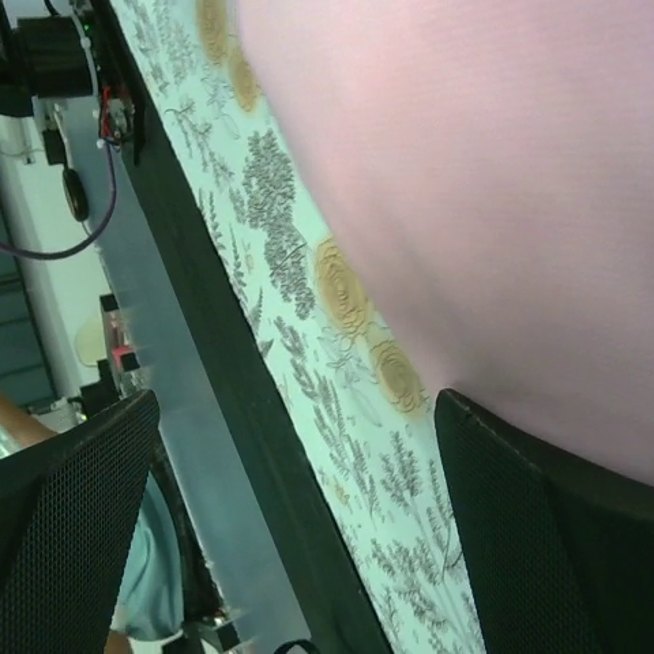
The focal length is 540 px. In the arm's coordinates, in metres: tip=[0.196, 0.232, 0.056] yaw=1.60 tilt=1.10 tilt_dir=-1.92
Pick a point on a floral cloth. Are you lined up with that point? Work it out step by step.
Floral cloth: at (359, 405)
Going straight down, the gripper lands at: (413, 362)
Gap right in the picture ≈ -0.036 m
Gap up in the picture ≈ -0.045 m
Picture right, in the arm's axes = (cos(yaw), sin(yaw)) = (cos(1.60), sin(1.60)) = (-0.029, 1.000)
Picture up, in the arm's axes = (-sin(yaw), cos(yaw)) = (-1.000, -0.029)
Move = gap right * picture right + gap up * picture up = -0.036 * (-0.029, 1.000) + (-0.045) * (-1.000, -0.029) = (0.046, -0.035) m
New position = tip + move = (0.196, 0.232) + (0.046, -0.035) = (0.242, 0.197) m
Distance to move = sqrt(0.046^2 + (-0.035)^2) = 0.058 m
Lined up (within 0.02 m)? 0.058 >= 0.02, so no
